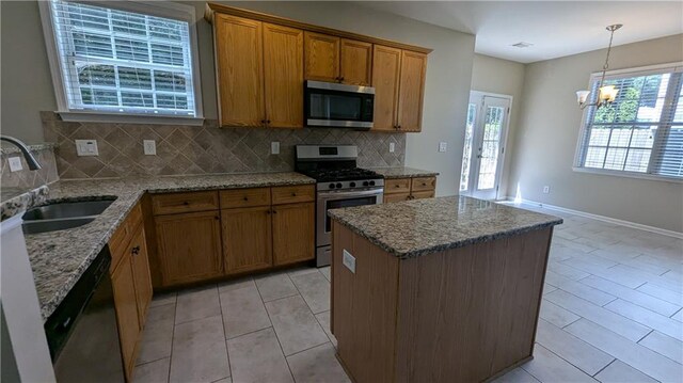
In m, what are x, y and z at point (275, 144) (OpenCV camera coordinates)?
(-0.69, -0.49, 3.01)

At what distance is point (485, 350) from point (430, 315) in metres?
0.54

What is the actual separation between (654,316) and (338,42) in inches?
139

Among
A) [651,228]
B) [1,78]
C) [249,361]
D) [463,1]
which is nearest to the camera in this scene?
[249,361]

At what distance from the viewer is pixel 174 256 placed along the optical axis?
2305mm

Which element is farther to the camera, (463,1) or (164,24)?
(463,1)

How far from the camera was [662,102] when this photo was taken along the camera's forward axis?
13.3 ft

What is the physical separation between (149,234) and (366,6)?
10.2 ft

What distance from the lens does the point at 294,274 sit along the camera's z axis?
277 centimetres

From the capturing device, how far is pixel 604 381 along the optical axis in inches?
64.2

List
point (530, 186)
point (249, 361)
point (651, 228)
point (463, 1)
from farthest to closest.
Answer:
1. point (530, 186)
2. point (651, 228)
3. point (463, 1)
4. point (249, 361)

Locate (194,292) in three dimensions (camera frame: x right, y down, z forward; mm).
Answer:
(-1242, 858, 2432)

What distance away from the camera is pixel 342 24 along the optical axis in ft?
10.2

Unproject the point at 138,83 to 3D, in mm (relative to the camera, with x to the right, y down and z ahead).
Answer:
(-1732, -918, 2447)

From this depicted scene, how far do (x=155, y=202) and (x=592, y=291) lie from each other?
377 centimetres

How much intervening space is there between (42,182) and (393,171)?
122 inches

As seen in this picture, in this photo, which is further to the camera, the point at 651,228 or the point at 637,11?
the point at 651,228

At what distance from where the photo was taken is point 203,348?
1.82 meters

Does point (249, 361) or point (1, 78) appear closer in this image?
point (249, 361)

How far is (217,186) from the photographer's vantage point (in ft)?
7.57

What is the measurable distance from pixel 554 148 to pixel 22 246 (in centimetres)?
667

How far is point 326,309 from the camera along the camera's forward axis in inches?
87.7

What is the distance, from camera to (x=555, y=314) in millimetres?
2252
